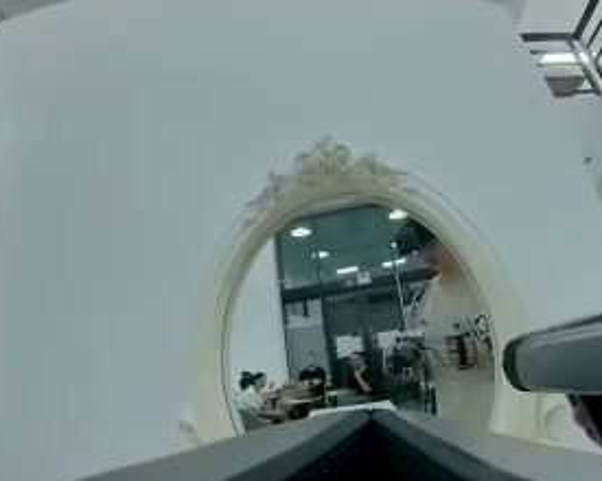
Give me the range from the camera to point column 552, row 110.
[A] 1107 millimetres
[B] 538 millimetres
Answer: [B]
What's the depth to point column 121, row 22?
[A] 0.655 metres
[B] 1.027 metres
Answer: [B]
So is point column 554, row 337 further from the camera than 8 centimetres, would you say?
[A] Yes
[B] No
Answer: [A]
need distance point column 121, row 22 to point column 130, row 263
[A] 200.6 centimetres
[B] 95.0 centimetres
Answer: [B]
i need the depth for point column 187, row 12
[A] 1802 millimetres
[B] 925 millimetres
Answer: [B]
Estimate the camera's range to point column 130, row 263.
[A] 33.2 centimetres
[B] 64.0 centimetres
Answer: [B]
